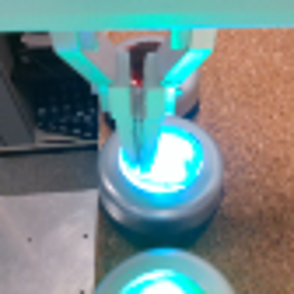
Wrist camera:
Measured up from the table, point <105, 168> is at 1.5 in.
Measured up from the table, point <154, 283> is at 1.5 in.
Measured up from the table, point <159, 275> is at 1.5 in.
